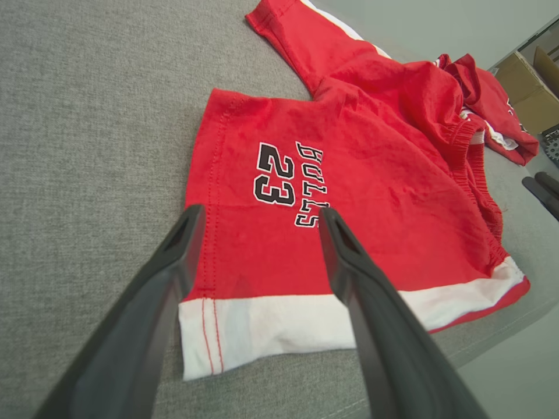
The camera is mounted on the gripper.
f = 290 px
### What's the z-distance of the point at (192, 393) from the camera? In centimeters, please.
around 11.5 centimeters

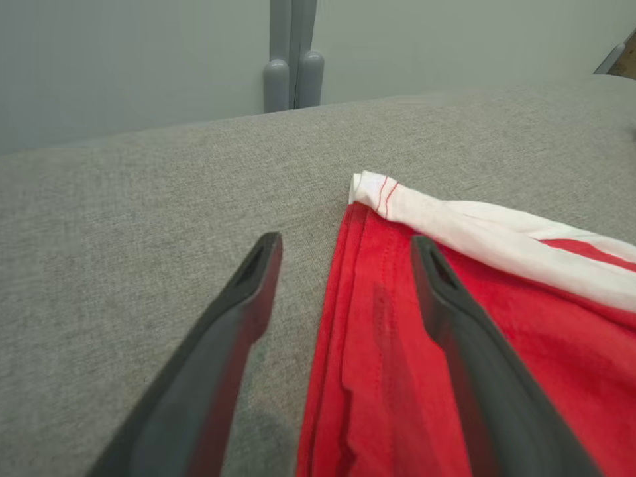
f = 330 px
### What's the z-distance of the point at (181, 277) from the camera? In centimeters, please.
around 12.5 centimeters

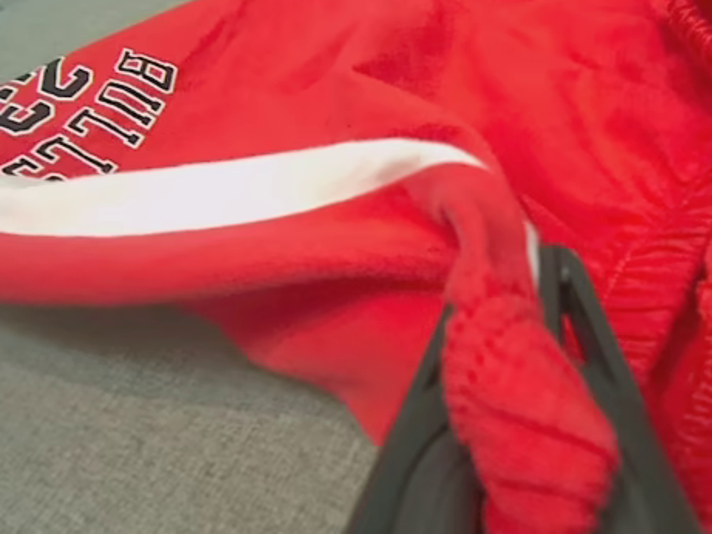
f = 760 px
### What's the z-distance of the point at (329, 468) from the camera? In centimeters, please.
around 15.2 centimeters

